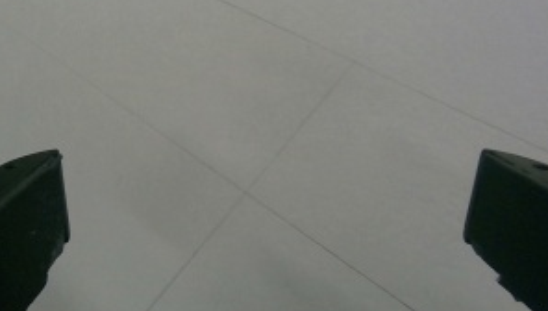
How far is pixel (158, 141) from me, looking through this camera? Give it in cm. 19.7 cm
How far back from the lens is pixel (497, 26)? Give it in cm. 22.7 cm
What is the distance between the camera and pixel (408, 182)? Give it in cm. 18.5 cm
distance camera pixel (123, 52)
Give it in cm. 22.6 cm
Calculate the distance from pixel (158, 141) to pixel (408, 182). Give it in cm. 11.8 cm
Pixel (471, 110) nearer to the lens than pixel (50, 197)? (yes/no) No
